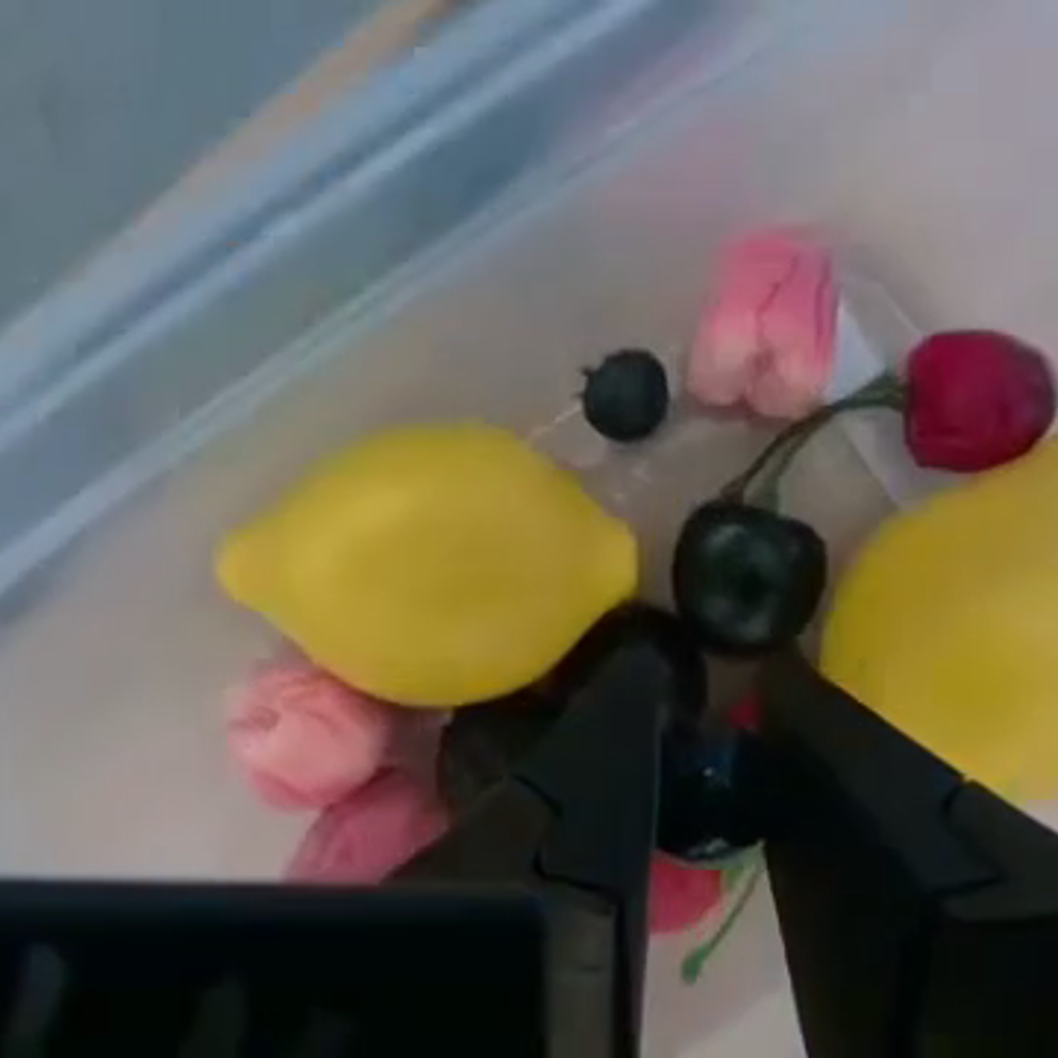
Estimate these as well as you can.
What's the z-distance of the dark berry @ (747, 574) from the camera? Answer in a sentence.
The dark berry @ (747, 574) has a depth from the camera of 15 cm.
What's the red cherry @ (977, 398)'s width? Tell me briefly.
Edge to edge, the red cherry @ (977, 398) spans 2 cm.
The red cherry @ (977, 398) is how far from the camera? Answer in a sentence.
The range from the camera to the red cherry @ (977, 398) is 15 cm.
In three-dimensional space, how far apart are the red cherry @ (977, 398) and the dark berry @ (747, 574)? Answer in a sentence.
A straight line from the red cherry @ (977, 398) to the dark berry @ (747, 574) would be 4 cm long.
